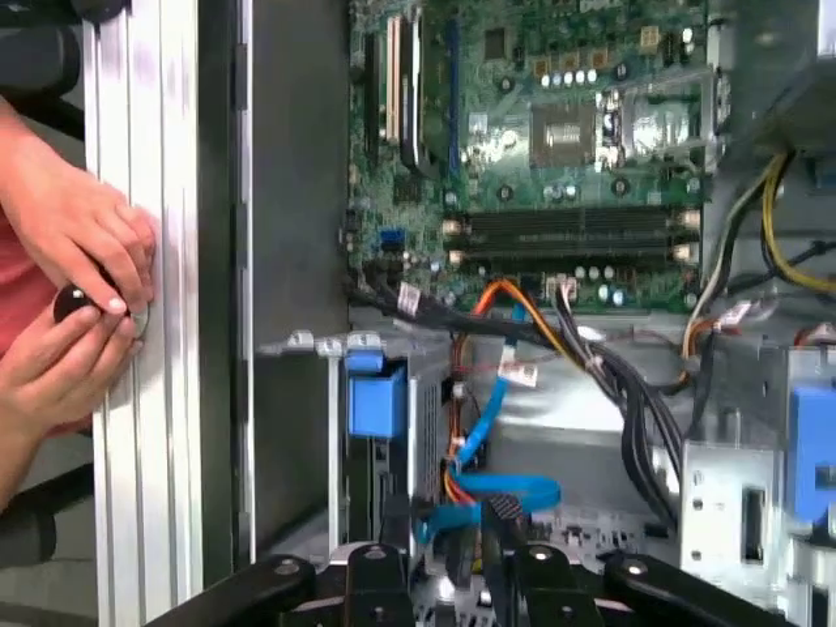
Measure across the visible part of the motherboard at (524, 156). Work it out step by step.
Real span ≈ 24.3 cm
Endpoints: (350, 156), (708, 156)
Apparent span = 708 - 350 = 358 px
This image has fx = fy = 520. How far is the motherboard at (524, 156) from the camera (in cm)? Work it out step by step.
Depth = focal length × real span / apparent span = 520 × 24.3 / 358 = 35.3 cm
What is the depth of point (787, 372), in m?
0.190
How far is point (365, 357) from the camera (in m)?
0.240
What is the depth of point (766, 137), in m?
0.273
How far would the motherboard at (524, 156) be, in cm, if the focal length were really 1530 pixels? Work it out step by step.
Depth = focal length × real span / apparent span = 1530 × 24.3 / 358 = 103.9 cm
